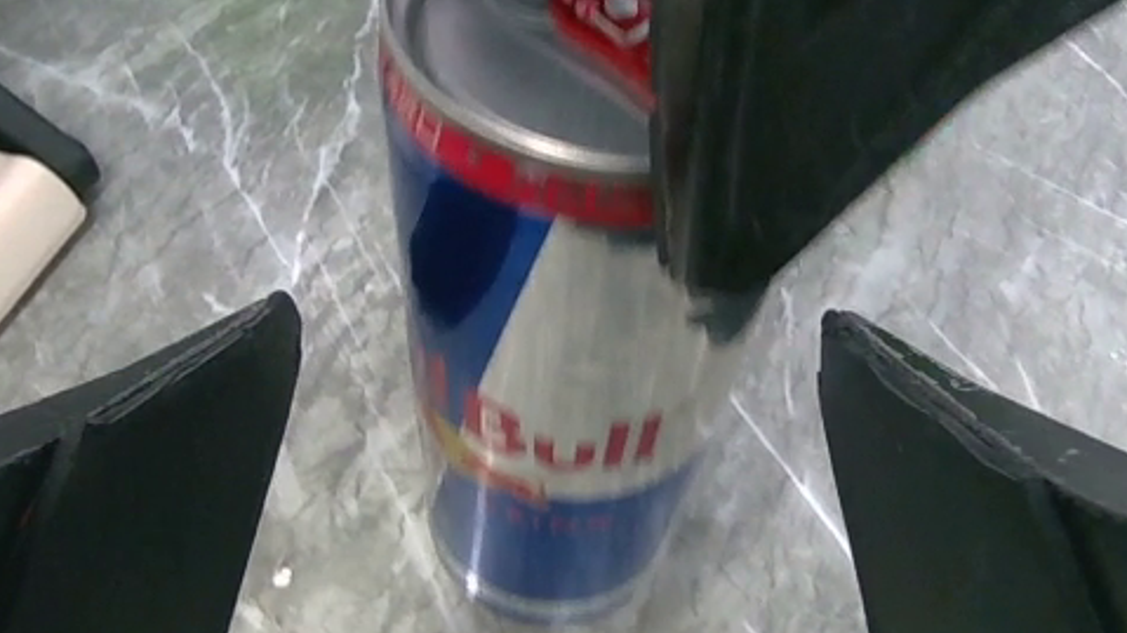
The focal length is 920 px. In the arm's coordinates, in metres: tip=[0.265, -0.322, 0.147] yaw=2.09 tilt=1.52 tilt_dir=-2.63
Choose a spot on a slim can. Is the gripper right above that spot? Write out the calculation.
Slim can: pixel (572, 375)
Spot straight below the gripper: (555, 327)
Error right in the picture ≈ 0.000 m
Error up in the picture ≈ -0.026 m
Picture right, in the arm's axes = (cos(yaw), sin(yaw)) = (cos(2.09), sin(2.09)) = (-0.496, 0.868)
Picture up, in the arm's axes = (-sin(yaw), cos(yaw)) = (-0.868, -0.496)
Move = error right · picture right + error up · picture up = 0.000 · (-0.496, 0.868) + (-0.026) · (-0.868, -0.496) = (0.023, 0.013) m
New position = tip + move = (0.265, -0.322) + (0.023, 0.013) = (0.288, -0.309) m
Length of the move = √(0.023² + 0.013²) = 0.026 m
Lined up (within 0.02 m)? 0.026 ≥ 0.02, so no
